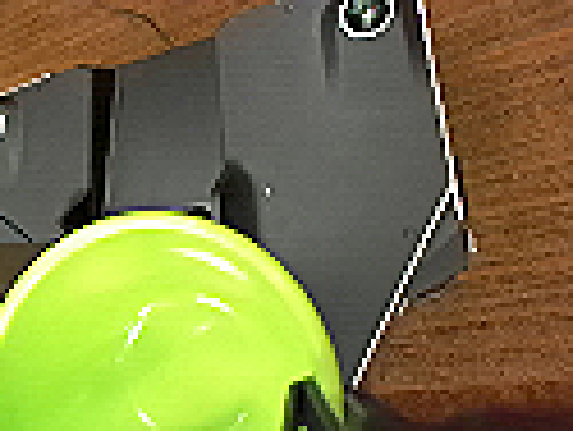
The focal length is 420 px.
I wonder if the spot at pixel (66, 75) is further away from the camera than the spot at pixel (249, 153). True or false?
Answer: true
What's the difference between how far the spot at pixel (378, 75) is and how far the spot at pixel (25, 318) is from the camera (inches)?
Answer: 11
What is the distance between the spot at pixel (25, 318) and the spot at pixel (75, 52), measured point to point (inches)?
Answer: 27
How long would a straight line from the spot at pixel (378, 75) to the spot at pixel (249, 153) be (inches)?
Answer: 6
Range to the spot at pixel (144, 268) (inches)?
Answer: 6
